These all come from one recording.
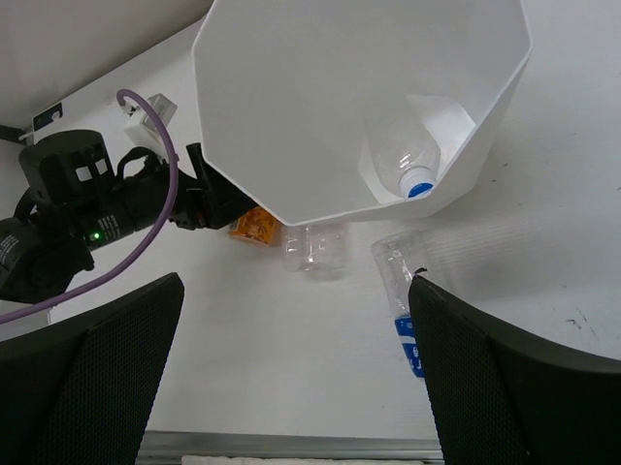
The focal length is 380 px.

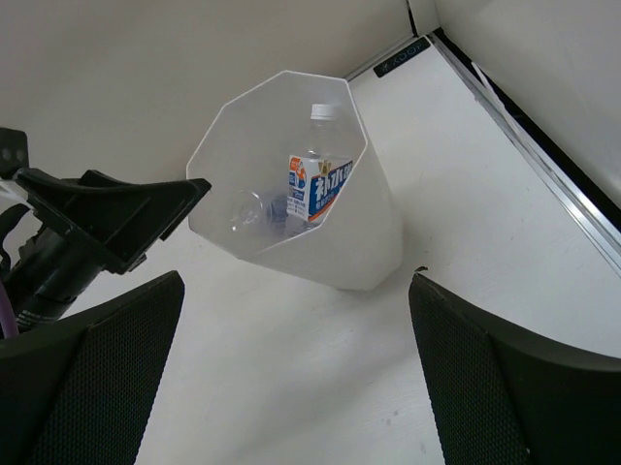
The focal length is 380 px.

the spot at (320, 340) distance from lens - 60.6 cm
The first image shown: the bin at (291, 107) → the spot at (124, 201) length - 20.4 cm
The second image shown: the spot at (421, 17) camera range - 72.0 cm
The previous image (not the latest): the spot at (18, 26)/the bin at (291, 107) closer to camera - the bin at (291, 107)
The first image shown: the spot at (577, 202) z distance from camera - 41.0 cm
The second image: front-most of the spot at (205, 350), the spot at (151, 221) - the spot at (151, 221)
